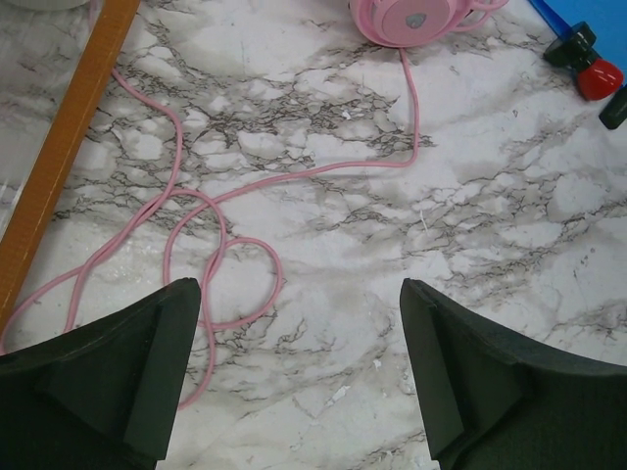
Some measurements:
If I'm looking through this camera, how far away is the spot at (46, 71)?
roughly 0.291 metres
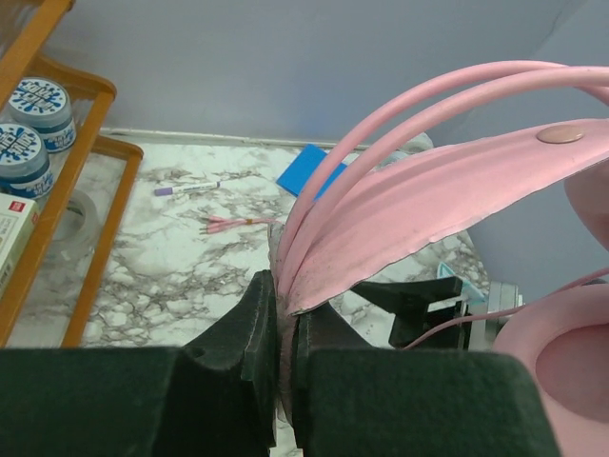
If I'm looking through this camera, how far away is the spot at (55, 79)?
roughly 0.543 metres
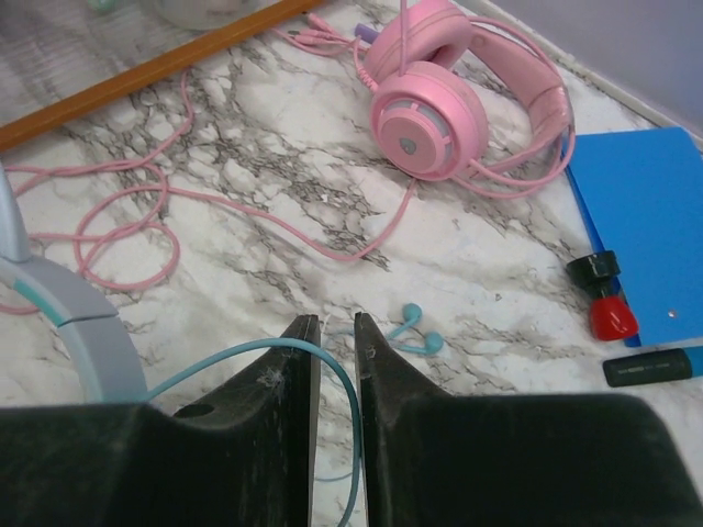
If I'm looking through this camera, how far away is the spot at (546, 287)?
roughly 0.405 metres
